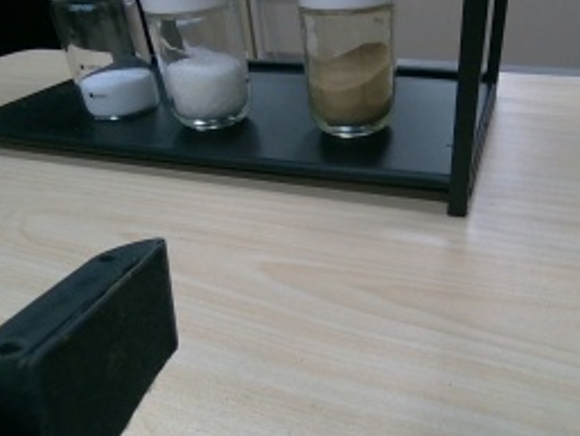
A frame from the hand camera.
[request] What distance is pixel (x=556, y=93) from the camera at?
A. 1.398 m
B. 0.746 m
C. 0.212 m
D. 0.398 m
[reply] D. 0.398 m
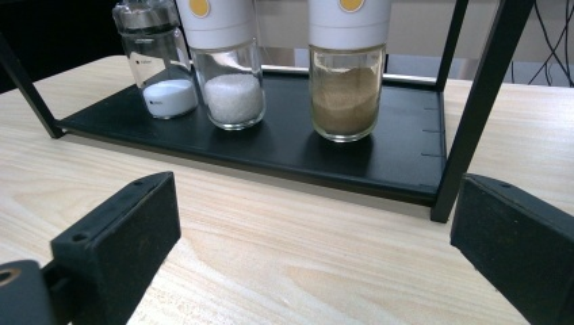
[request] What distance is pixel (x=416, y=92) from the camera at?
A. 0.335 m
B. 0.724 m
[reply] A. 0.335 m
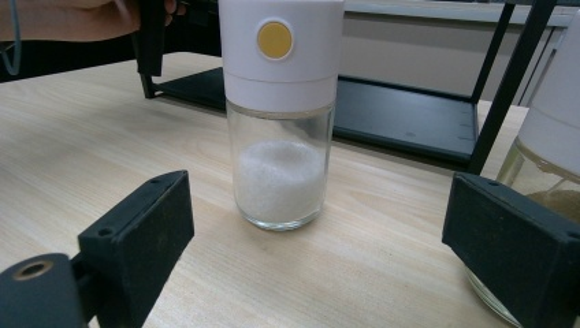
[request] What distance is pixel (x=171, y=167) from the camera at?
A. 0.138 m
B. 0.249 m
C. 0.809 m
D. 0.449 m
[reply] B. 0.249 m
